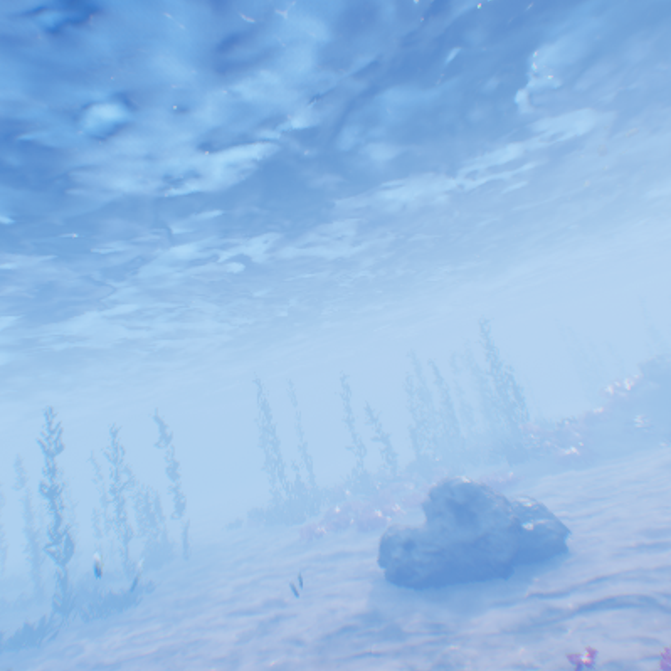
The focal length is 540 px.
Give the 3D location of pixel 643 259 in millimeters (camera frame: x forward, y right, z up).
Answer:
(59184, 32813, 8499)

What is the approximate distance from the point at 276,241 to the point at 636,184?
20521mm

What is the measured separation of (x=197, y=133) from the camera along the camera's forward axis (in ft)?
44.9

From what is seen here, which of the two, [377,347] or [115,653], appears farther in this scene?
[377,347]

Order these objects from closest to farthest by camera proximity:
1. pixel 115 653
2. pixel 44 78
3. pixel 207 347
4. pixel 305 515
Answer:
1. pixel 44 78
2. pixel 115 653
3. pixel 305 515
4. pixel 207 347

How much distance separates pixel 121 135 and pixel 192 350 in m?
31.2

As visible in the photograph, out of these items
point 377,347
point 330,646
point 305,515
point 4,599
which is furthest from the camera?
point 377,347

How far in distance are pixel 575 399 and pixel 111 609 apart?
59.8 meters

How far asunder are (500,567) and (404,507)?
12.8 metres

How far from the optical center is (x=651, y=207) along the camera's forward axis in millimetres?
36236

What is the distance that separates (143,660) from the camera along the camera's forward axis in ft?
48.8

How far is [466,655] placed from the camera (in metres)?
10.8

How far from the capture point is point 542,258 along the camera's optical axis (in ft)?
142

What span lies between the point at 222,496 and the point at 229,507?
41.9 feet

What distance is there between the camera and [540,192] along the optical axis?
87.5 feet

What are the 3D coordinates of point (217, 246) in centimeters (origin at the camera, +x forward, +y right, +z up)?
(2209, -499, 384)

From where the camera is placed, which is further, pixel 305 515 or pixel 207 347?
pixel 207 347

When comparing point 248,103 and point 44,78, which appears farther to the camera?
point 248,103

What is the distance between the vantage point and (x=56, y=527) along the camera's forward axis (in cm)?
2025

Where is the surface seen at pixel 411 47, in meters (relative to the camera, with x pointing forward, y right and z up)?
(12.62, 1.84, 7.09)

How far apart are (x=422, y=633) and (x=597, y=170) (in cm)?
2226

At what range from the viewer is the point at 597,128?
20.7 meters

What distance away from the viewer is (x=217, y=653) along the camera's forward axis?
14.0m
